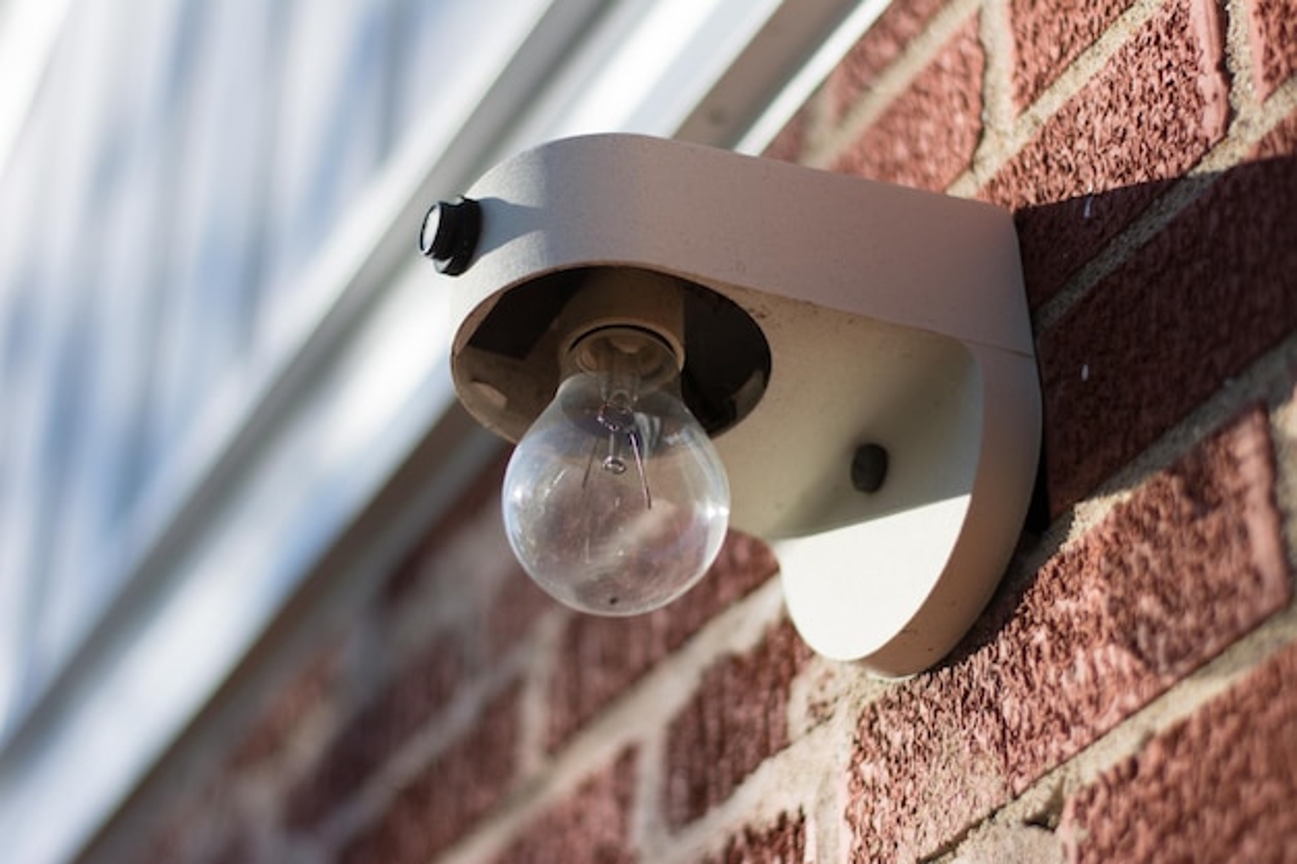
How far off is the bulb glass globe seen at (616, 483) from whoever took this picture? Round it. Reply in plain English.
Its depth is about 0.92 meters.
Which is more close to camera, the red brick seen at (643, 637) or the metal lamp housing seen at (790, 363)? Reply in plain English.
It looks like the metal lamp housing is nearer.
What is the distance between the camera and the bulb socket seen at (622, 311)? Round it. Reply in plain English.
Its depth is about 0.93 meters.
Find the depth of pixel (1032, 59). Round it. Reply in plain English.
I'd estimate 1.00 meters.
